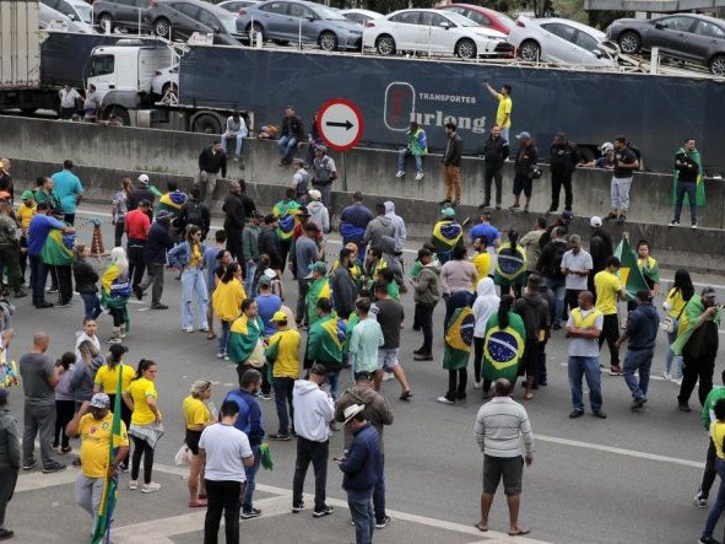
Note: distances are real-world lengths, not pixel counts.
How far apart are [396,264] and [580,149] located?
1375cm

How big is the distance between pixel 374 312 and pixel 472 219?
390 inches

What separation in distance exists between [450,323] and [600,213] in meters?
10.4

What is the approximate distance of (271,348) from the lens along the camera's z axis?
49.7ft

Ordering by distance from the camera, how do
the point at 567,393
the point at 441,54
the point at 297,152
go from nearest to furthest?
the point at 567,393 → the point at 297,152 → the point at 441,54

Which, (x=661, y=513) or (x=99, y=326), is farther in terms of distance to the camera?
(x=99, y=326)

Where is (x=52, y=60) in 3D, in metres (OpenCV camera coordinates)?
(-8.51, -5.78, 40.45)

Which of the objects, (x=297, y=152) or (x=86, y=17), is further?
(x=86, y=17)

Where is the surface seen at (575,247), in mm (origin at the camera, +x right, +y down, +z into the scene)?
(2789, -321, 19153)

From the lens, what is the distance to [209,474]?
12.2 m

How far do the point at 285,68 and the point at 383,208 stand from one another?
16.1 m

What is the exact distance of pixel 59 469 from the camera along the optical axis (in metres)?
14.8

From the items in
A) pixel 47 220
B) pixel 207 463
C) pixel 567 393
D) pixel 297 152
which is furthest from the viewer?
pixel 297 152

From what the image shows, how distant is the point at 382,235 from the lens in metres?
20.0

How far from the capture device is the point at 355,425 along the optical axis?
12.4m

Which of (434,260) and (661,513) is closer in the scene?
(661,513)

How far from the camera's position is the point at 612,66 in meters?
33.5

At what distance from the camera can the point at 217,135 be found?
30.8 meters

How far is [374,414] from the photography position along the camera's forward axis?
12.9m

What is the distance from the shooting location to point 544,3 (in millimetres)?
59744

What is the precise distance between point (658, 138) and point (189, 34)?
49.8ft

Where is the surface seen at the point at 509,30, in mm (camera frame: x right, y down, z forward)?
(3809, -6254, 37965)

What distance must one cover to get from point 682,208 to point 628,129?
226 inches
